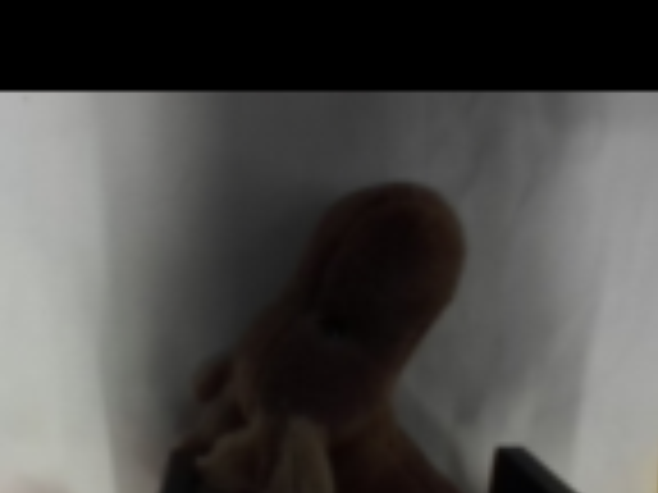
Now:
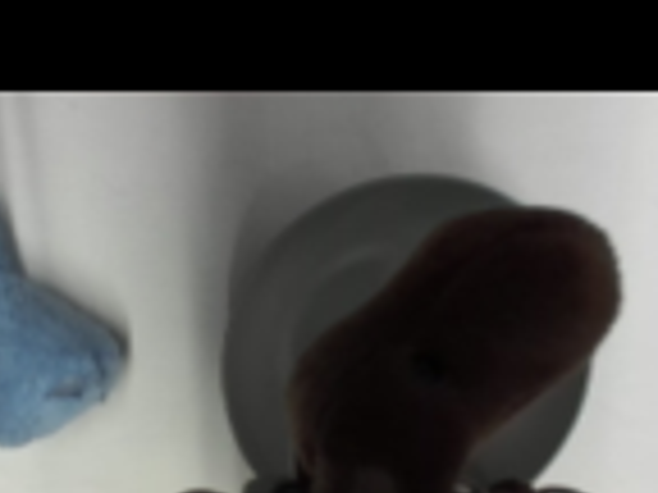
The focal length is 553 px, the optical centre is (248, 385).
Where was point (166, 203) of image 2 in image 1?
out of view
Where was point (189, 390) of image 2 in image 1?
out of view
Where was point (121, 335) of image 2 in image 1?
out of view
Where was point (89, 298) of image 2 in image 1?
out of view
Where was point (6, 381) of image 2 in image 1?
out of view
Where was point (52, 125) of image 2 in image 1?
out of view
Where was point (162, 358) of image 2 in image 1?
out of view
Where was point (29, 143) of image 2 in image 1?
out of view
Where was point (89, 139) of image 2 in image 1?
out of view
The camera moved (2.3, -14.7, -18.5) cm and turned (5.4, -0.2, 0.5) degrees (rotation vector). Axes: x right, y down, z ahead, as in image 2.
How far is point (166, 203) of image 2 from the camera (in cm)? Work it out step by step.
Same point in image 1: out of view, so can't triangulate
Depth by eye ≈ 30.8 cm
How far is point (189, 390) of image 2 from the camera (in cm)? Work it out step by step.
Same point in image 1: out of view, so can't triangulate
Depth by eye ≈ 33.2 cm
